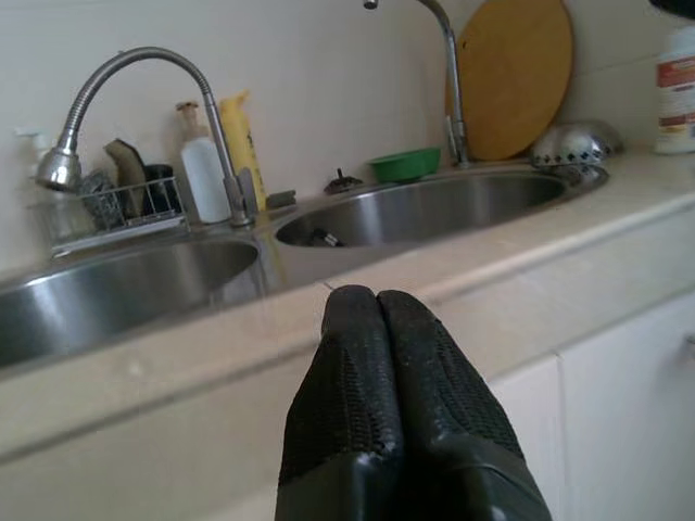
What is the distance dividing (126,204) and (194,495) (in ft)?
1.709

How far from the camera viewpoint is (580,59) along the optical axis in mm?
666

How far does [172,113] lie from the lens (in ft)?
2.276

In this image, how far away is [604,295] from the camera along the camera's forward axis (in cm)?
32.2

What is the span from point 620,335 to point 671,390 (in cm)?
10.2

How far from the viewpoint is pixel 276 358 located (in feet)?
0.756

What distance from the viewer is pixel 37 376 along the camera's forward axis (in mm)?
255

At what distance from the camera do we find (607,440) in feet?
1.197

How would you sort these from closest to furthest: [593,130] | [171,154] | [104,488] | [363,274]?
1. [104,488]
2. [363,274]
3. [593,130]
4. [171,154]

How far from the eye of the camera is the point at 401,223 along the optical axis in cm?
76.9

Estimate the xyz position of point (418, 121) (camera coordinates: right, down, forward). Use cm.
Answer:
(13.4, -27.2, 86.3)

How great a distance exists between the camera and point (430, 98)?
862mm

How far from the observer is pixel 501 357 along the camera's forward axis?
295mm

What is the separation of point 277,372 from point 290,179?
1.969ft

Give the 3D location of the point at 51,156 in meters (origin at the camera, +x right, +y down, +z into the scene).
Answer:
(-0.299, -0.104, 0.440)

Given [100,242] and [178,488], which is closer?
[178,488]

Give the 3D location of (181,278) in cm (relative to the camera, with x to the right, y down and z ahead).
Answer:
(-23.9, 2.6, 62.8)

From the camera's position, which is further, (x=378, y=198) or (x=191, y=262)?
(x=378, y=198)

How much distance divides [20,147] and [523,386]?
0.718 metres

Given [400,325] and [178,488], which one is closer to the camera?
[400,325]

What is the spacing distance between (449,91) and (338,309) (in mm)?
860

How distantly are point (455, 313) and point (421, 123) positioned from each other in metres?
0.671

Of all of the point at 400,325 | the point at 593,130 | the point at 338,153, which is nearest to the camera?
the point at 400,325
